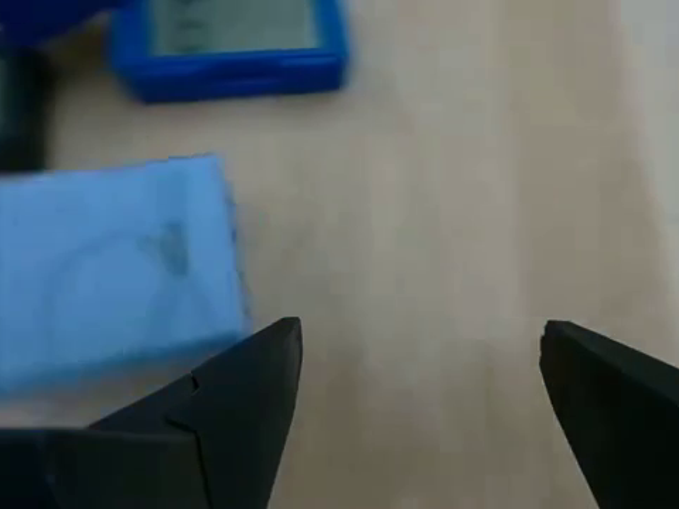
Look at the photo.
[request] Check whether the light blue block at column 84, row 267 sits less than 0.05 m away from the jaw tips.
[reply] Nope
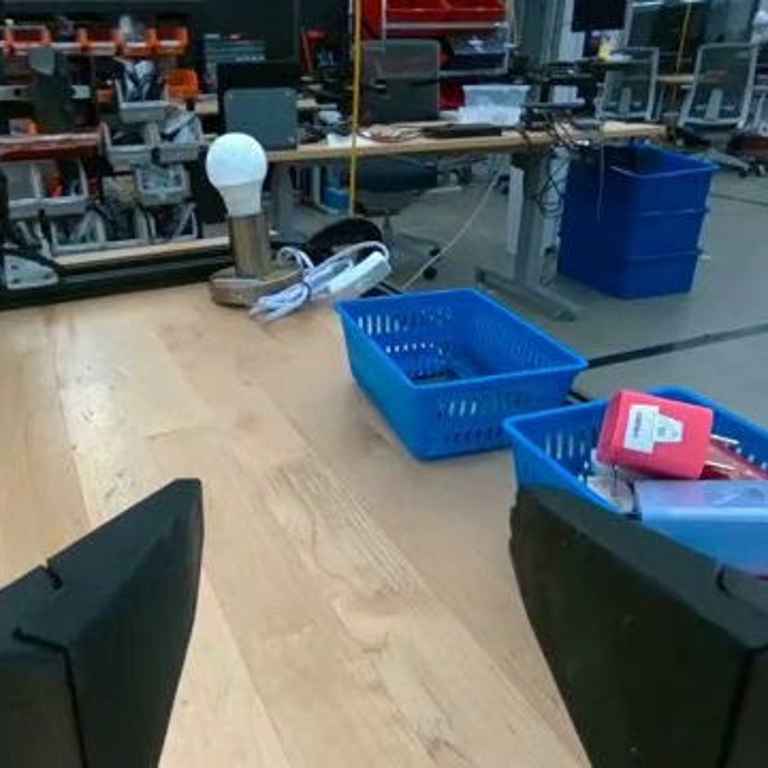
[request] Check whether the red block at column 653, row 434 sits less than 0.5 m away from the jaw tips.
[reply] Yep
